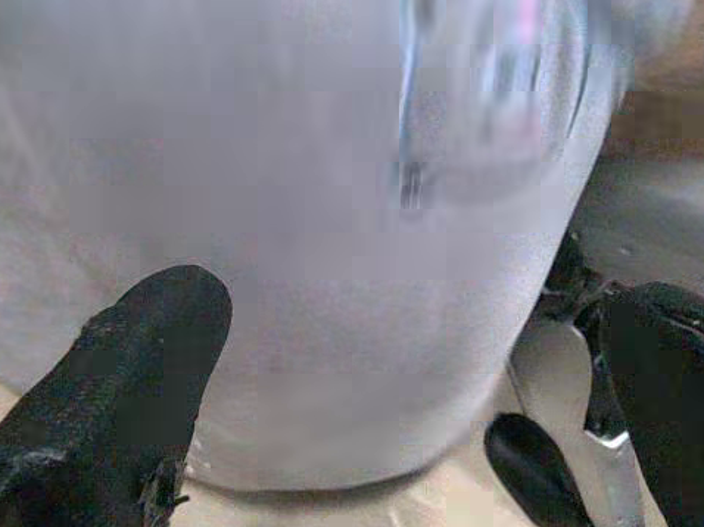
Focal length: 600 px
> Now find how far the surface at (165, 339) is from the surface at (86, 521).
Roughly 2.2 centimeters.
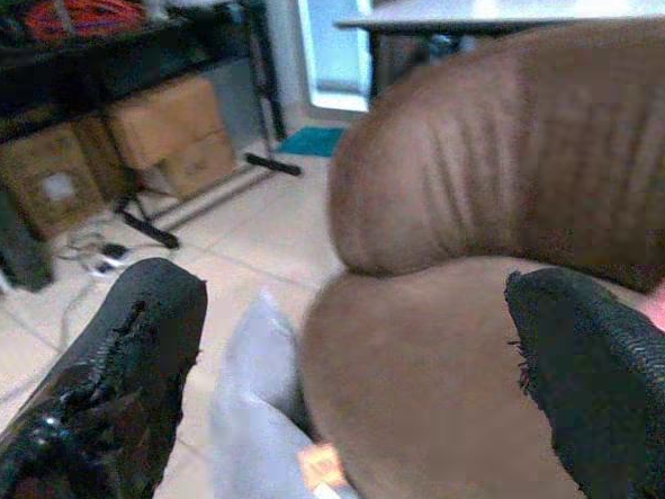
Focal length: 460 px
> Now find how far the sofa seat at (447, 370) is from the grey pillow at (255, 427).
Roughly 26.4 centimeters.
